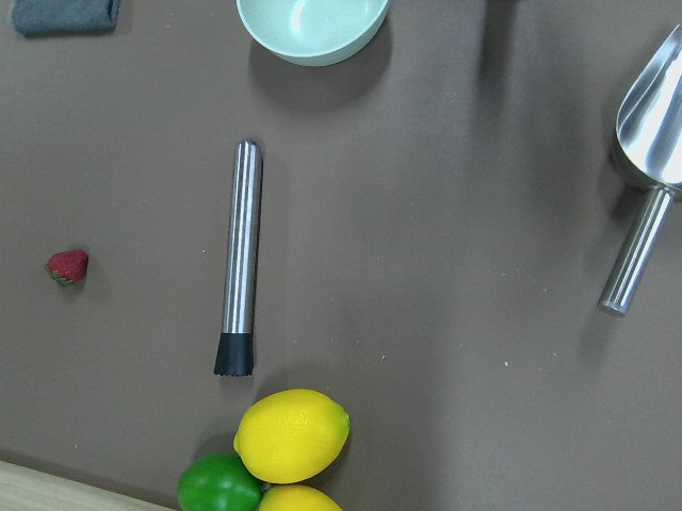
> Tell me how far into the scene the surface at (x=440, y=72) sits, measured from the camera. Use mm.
approximately 430 millimetres
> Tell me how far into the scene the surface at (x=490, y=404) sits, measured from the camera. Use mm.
approximately 388 millimetres
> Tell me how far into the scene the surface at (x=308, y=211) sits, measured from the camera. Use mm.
approximately 439 millimetres
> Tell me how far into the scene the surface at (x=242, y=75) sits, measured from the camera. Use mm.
approximately 470 millimetres
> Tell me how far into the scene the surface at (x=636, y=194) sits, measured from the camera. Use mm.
approximately 385 millimetres
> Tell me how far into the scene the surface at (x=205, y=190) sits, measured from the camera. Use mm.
approximately 462 millimetres
